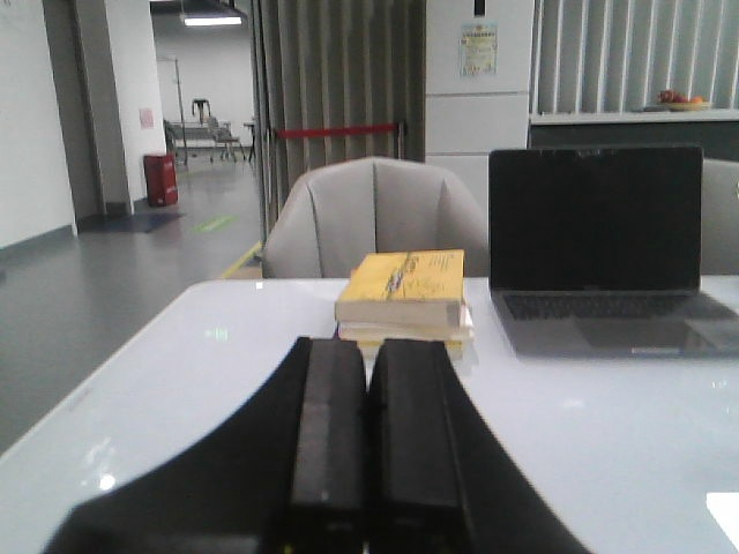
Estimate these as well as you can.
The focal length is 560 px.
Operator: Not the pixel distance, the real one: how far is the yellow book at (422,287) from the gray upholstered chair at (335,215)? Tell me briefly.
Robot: They're about 544 mm apart.
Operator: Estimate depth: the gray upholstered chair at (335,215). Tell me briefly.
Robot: Somewhere near 1185 mm.
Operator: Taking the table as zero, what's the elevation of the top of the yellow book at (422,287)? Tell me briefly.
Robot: It reaches 70 mm.
